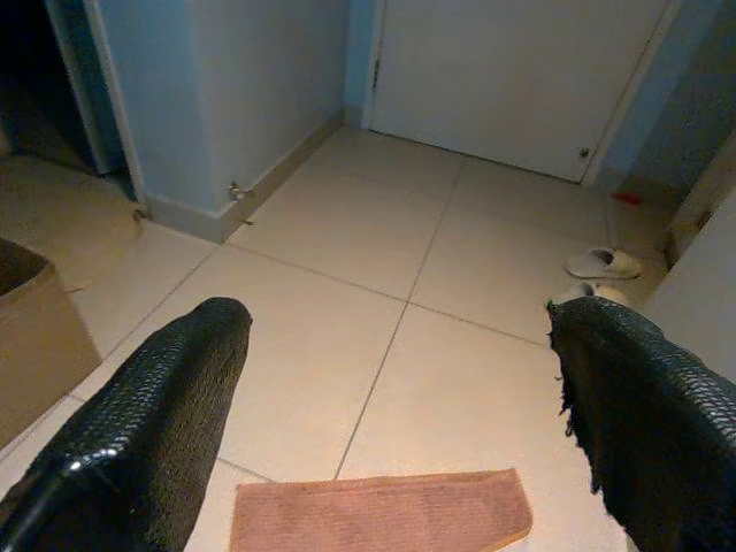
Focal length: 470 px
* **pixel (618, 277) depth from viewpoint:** 125 cm
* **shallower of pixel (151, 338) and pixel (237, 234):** pixel (151, 338)
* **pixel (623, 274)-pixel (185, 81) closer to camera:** pixel (185, 81)
